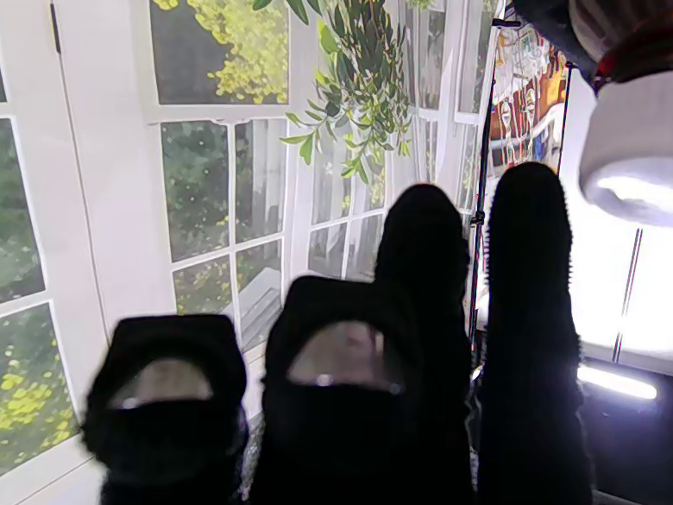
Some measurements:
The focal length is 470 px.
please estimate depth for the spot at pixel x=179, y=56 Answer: 509 mm
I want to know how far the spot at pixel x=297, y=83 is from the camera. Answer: 661 mm
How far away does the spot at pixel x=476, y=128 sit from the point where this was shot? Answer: 1285 mm
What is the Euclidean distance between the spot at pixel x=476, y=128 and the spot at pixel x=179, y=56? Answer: 964 mm
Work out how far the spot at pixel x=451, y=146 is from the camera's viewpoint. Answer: 1186 mm
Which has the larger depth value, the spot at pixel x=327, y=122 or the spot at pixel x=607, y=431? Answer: the spot at pixel x=607, y=431
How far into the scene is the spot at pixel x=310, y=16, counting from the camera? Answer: 647 mm
